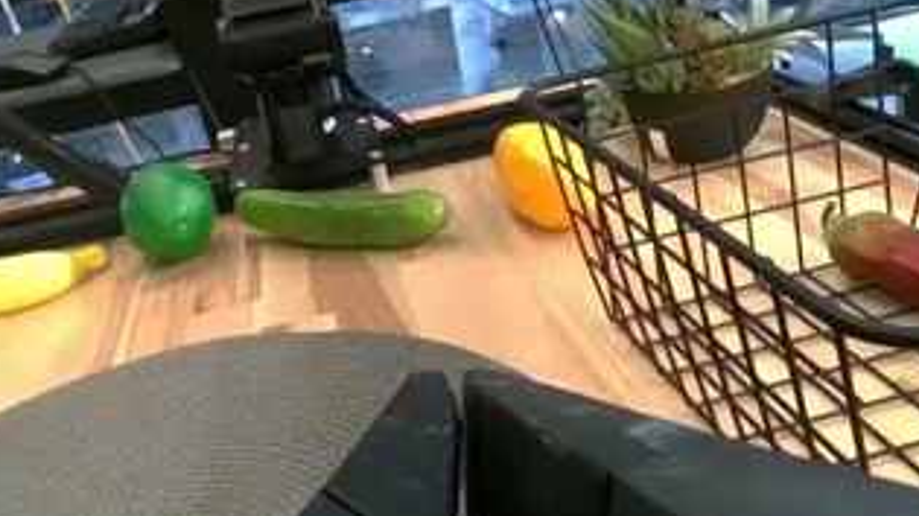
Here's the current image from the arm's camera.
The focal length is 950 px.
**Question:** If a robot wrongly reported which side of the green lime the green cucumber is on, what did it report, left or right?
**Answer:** Left.

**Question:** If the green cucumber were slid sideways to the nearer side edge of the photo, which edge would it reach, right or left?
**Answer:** Left.

